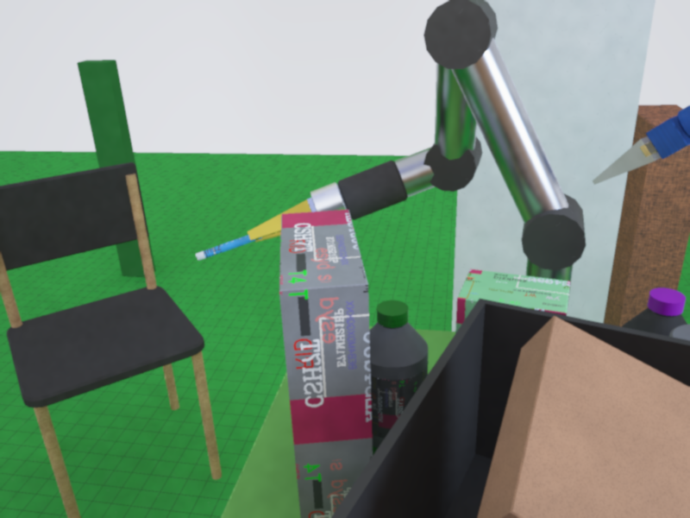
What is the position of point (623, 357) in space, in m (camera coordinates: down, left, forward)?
(0.062, -0.174, 0.384)

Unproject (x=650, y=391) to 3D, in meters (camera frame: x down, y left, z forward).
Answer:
(0.081, -0.186, 0.373)

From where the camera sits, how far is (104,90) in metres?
2.623

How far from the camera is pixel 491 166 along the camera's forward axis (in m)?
1.322

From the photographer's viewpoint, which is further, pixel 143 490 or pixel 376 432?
pixel 143 490

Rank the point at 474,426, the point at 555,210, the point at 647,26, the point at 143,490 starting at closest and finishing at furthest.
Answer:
the point at 474,426, the point at 555,210, the point at 647,26, the point at 143,490

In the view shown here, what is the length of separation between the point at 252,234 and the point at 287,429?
25.0cm

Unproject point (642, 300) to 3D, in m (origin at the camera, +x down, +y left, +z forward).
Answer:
(0.144, -1.020, 2.102)

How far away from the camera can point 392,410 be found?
0.587 meters

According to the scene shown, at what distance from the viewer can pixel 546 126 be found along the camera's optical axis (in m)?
1.266

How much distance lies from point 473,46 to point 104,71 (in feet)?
7.821

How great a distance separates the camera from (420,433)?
42.0 centimetres

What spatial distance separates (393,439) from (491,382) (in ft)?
0.672

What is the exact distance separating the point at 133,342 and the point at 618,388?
1.436 meters

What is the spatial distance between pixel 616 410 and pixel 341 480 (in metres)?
0.245

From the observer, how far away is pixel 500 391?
55.4cm

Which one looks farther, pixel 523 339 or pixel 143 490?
pixel 143 490

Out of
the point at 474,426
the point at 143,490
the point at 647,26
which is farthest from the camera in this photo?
the point at 143,490

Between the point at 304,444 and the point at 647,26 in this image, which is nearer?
the point at 304,444

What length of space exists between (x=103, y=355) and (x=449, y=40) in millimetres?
1286

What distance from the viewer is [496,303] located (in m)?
0.525

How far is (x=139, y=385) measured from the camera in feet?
7.223

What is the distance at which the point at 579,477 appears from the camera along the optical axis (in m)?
0.322
